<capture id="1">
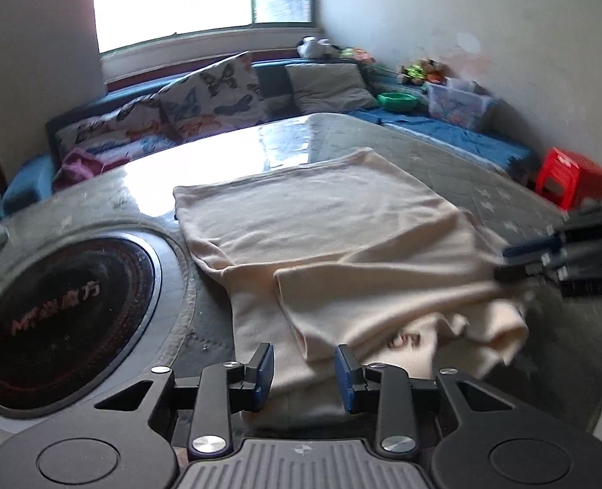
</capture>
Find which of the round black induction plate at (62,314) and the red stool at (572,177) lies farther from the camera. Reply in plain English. My answer is the red stool.
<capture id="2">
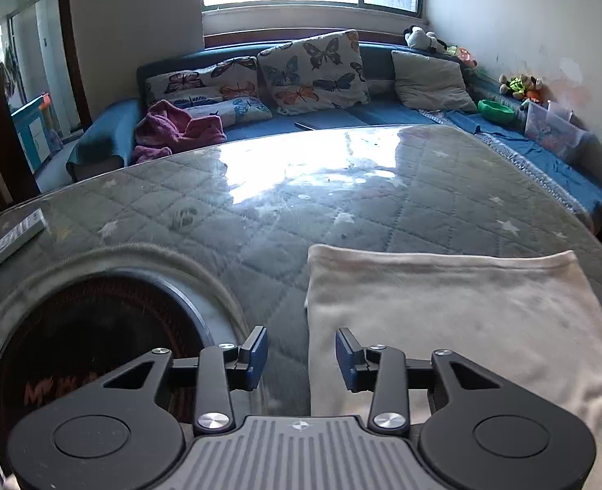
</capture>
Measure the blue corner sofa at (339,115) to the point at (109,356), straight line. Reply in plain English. Roughly 1.546 m in a straight line.
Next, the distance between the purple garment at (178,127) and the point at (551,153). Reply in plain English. 2.063 m
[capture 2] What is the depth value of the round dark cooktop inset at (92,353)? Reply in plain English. That's 0.179 m.
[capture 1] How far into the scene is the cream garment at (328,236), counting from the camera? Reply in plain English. 0.300 m or so.
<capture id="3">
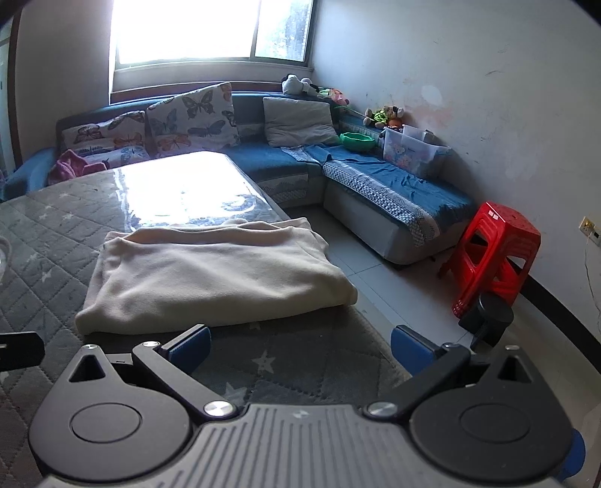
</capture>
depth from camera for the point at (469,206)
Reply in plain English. Somewhere near 1.492 m.
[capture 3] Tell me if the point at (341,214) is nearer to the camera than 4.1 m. Yes.
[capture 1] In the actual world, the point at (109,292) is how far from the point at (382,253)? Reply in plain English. About 0.247 m apart.
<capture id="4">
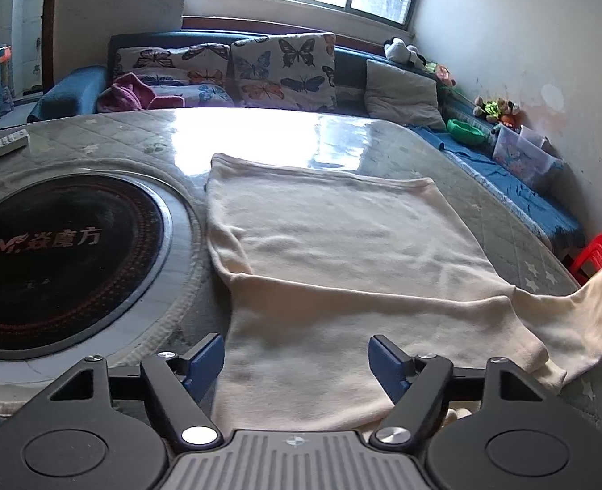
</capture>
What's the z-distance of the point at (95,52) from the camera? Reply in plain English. Estimated at 1.369 m.
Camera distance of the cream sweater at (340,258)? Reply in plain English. 0.274 m from the camera.
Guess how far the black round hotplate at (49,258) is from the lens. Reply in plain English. Somewhere near 0.218 m.
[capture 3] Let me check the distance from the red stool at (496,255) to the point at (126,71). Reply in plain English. About 2.985 m apart.
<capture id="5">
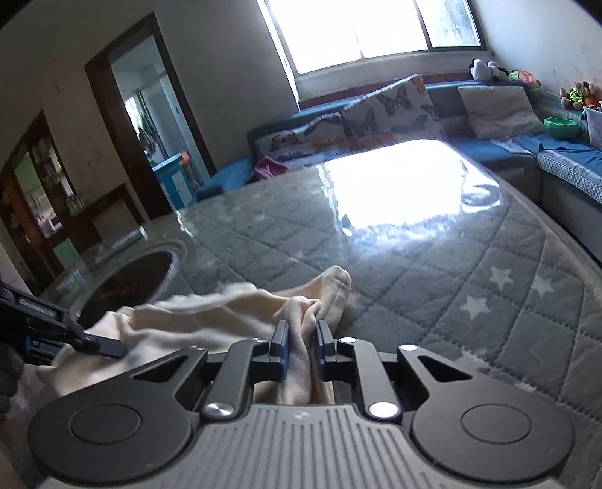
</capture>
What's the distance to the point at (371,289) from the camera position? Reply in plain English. Roughly 0.225 m from the viewpoint.
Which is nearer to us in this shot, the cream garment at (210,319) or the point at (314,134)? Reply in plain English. The cream garment at (210,319) is closer to the camera.
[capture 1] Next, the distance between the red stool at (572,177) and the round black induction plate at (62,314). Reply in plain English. approx 1.672 m
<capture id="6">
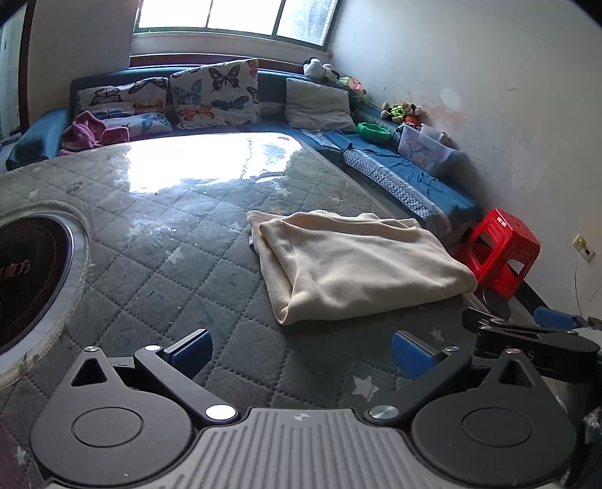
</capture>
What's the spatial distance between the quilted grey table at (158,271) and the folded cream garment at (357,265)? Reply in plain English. I get 0.215 m.
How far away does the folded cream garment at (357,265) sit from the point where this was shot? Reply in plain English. The camera is 0.308 m from the folded cream garment at (357,265).
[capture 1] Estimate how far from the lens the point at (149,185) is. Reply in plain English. Approximately 0.437 m.
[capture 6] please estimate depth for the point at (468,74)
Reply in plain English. About 1.447 m.
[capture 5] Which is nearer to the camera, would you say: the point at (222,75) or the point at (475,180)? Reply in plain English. It looks like the point at (475,180) is nearer.
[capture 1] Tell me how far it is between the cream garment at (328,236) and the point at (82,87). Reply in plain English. Just about 1.928 m.
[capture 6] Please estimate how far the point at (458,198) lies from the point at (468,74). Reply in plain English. Looks like 1.027 m.
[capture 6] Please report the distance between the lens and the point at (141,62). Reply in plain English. I'd estimate 1.402 m.
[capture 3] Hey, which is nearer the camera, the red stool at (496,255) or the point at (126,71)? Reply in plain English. It's the red stool at (496,255).
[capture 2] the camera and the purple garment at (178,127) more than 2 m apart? No.
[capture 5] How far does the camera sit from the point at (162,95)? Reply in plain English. Its depth is about 3.213 m.
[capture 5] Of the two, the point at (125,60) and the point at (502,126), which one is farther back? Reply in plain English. That would be the point at (125,60).
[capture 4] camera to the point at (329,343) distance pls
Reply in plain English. That's 0.201 m.
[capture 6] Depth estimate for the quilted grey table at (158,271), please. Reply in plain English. Maybe 0.265 m.
